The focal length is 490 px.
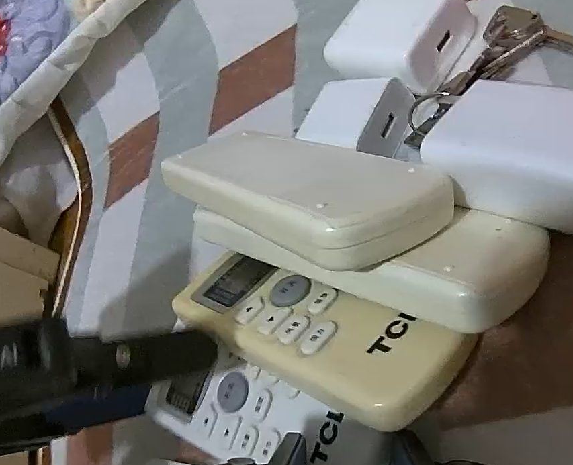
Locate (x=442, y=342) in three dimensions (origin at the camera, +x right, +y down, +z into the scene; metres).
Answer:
(0.044, 0.031, 0.135)

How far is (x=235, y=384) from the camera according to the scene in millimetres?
172

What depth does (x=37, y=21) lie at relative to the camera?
340mm

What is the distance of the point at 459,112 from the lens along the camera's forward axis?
0.159 meters

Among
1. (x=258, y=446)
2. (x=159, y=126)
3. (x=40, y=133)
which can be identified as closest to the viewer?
(x=258, y=446)

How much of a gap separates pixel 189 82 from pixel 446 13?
230mm

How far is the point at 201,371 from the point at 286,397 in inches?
1.33

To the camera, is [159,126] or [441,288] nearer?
[441,288]

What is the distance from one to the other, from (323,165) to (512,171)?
0.063 metres

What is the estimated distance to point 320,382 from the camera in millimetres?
141

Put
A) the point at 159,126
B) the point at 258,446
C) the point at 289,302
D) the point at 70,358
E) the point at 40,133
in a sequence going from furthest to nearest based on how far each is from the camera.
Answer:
the point at 40,133, the point at 159,126, the point at 289,302, the point at 258,446, the point at 70,358

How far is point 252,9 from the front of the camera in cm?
34.9

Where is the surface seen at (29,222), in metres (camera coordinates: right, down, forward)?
(-0.257, -0.021, 0.456)

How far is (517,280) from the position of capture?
0.124 meters

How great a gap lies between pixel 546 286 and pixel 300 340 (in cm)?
8.1

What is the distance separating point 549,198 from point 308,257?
71 millimetres

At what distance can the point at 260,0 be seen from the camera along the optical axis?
13.57 inches

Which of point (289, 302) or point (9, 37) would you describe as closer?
point (289, 302)

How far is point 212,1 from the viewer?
35.9 cm

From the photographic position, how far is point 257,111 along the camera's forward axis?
30.1 cm

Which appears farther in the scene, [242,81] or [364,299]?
[242,81]

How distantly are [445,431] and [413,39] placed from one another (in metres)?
0.156

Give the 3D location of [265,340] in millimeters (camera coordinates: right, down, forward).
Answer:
(-7, 36, 163)
